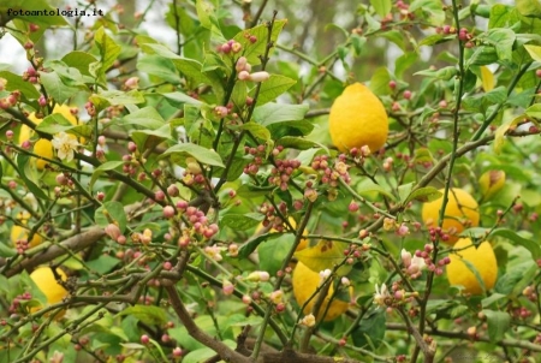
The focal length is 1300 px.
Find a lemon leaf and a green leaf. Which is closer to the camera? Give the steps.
Lemon leaf: pixel (325, 256), depth ≈ 148.8 cm
Green leaf: pixel (180, 64), depth ≈ 131.8 cm
Depths: 131.8 < 148.8
Closer to the camera: green leaf
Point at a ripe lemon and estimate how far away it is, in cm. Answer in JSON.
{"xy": [357, 119], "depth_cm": 158.7}
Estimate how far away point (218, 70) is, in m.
1.294
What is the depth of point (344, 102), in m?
1.617
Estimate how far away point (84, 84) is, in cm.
135.6
